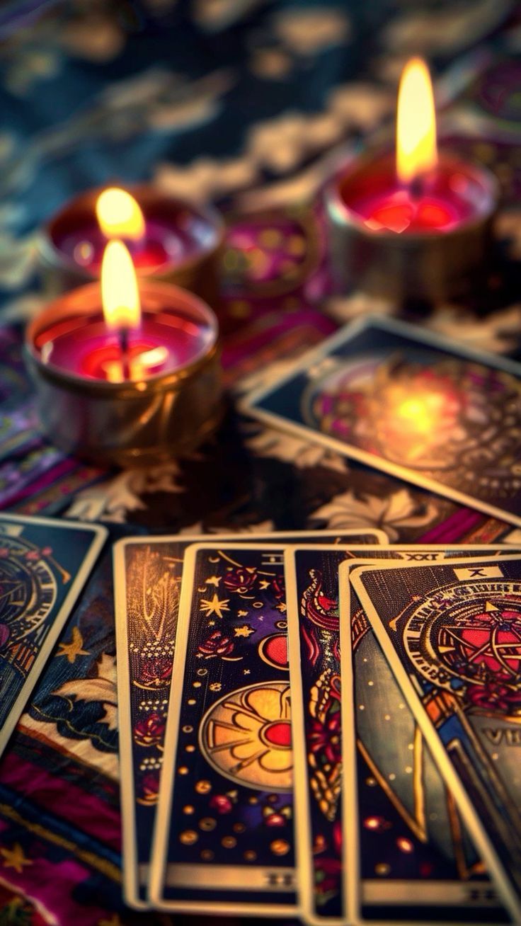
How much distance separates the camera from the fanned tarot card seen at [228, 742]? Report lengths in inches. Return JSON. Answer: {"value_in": 14.0}
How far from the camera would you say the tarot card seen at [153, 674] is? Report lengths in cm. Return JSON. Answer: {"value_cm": 37.0}
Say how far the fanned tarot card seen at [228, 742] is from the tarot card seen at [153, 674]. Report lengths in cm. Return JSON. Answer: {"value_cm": 2.7}
